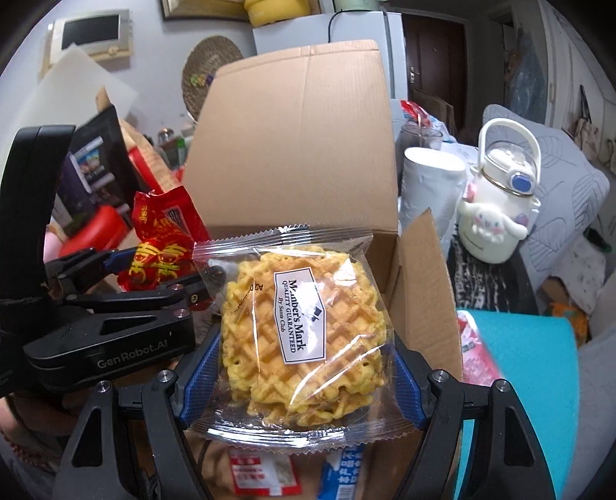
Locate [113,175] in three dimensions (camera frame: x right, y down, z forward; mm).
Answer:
(-239, -109, 212)

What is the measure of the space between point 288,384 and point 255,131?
23.0 centimetres

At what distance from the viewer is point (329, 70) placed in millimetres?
200

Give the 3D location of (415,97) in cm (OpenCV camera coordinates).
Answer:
(55.5, -81.9, 86.6)

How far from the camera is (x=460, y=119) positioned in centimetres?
238.3

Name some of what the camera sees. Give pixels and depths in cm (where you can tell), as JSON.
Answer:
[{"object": "dark wooden door", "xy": [432, 57]}, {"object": "white fridge", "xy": [369, 28]}, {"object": "grey leaf-patterned cushion", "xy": [569, 180]}, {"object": "white cartoon-dog water bottle", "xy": [496, 207]}, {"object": "round woven mat", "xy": [210, 73], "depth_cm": 36.5}, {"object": "waffle pack", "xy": [300, 319], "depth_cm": 9.7}]

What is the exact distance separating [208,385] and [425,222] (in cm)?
15.2

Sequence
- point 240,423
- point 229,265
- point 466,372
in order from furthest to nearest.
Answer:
point 466,372, point 229,265, point 240,423

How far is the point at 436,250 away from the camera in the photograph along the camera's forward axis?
0.118 meters

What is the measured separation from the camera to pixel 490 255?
24.0cm

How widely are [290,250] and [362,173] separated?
0.112 metres

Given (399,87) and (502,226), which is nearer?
(502,226)

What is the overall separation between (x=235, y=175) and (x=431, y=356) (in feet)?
0.725

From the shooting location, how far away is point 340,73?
0.197 meters

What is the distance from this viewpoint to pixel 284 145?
206mm

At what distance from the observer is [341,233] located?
0.411ft

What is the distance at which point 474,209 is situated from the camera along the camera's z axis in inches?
8.79

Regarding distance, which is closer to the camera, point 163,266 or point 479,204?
point 163,266
